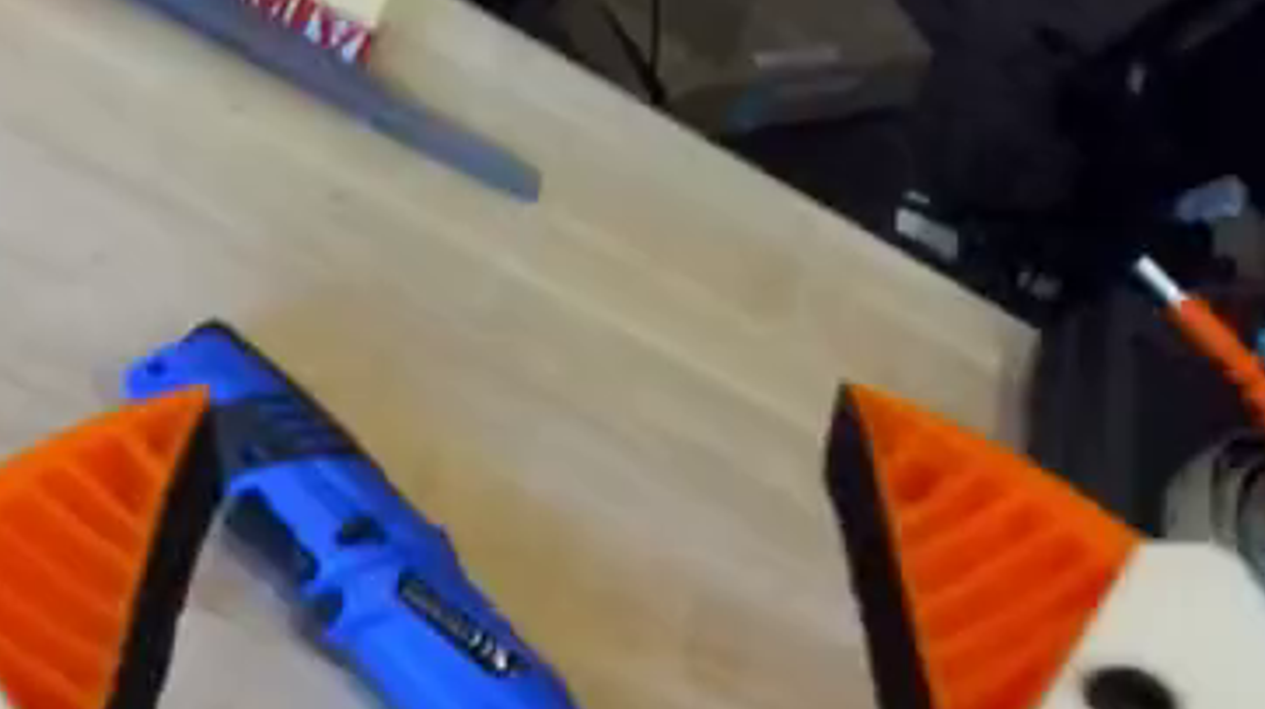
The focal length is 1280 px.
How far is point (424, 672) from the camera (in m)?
0.403
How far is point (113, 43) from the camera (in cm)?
50.2
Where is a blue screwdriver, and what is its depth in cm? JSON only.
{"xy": [400, 616], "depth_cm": 40.5}
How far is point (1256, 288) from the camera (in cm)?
209.3
